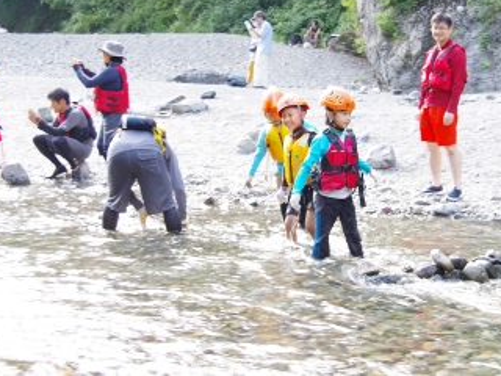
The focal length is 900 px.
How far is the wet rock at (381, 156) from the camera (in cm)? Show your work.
Opposite edges: (366, 158), (396, 158)
Real span ≈ 35.1 cm
Apparent span = 396 − 366 = 30 px
Distance = focal length × real span / apparent span = 900 × 35.1 / 30 = 1053.0 cm
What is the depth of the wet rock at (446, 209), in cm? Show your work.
Opposite edges: (432, 209), (461, 209)
Real span ≈ 29.5 cm
Apparent span = 461 − 432 = 29 px
Distance = focal length × real span / apparent span = 900 × 29.5 / 29 = 915.5 cm
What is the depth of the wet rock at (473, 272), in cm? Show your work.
Opposite edges: (460, 273), (487, 273)
Real span ≈ 18.9 cm
Apparent span = 487 − 460 = 27 px
Distance = focal length × real span / apparent span = 900 × 18.9 / 27 = 630.0 cm
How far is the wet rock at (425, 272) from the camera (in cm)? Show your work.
Opposite edges: (417, 276), (436, 266)
Real span ≈ 15.5 cm
Apparent span = √((436 − 417)² + (276 − 266)²) = 21 px
Distance = focal length × real span / apparent span = 900 × 15.5 / 21 = 664.3 cm
